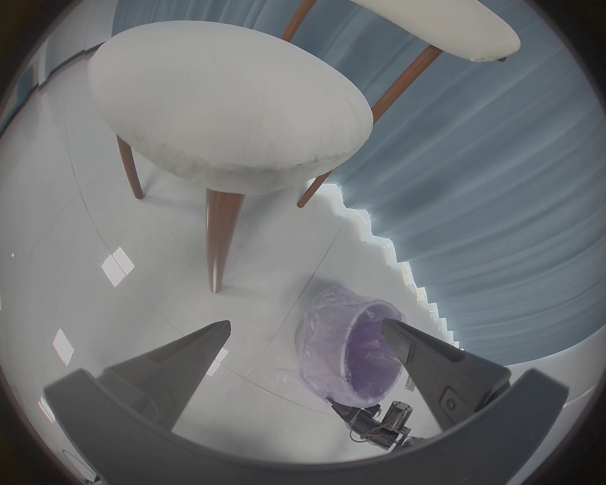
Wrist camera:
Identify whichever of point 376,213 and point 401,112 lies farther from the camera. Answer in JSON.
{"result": "point 376,213"}
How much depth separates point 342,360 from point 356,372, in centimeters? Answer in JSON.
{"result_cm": 9.9}
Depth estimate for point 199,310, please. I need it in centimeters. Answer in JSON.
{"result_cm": 36.0}
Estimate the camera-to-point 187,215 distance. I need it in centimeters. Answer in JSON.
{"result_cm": 42.0}
